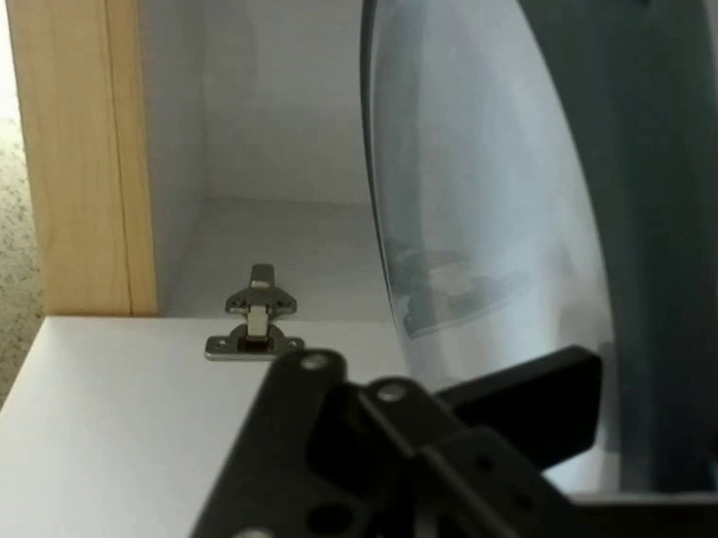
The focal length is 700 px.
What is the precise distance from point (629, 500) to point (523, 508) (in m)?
0.014

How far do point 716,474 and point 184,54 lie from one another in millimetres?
541

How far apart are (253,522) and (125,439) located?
32.7 cm

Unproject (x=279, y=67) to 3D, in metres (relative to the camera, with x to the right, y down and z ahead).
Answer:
(-0.073, -0.191, 0.680)

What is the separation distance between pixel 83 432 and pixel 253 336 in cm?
12.0

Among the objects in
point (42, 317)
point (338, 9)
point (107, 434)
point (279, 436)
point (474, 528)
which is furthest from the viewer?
point (42, 317)

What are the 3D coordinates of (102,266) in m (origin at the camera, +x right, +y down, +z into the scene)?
(-0.161, -0.001, 0.474)

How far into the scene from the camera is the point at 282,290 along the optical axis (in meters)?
0.537

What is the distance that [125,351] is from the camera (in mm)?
458

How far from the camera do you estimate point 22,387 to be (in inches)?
16.75

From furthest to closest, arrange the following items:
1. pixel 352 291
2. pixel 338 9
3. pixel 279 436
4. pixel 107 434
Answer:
pixel 338 9
pixel 352 291
pixel 107 434
pixel 279 436

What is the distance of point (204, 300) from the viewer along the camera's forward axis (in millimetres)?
526

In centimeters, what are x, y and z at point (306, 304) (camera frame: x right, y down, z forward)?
(-3.8, 2.7, 53.5)

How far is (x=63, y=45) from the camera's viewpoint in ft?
1.371

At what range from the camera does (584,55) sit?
97mm

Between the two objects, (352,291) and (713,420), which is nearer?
(713,420)

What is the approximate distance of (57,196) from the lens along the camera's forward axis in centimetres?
45.2

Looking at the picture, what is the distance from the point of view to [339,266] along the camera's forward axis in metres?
0.598

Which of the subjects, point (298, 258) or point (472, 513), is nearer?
point (472, 513)

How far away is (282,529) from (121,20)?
386 mm

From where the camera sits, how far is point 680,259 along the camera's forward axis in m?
0.096

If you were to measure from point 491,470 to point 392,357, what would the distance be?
1.255ft

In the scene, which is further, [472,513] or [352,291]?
[352,291]
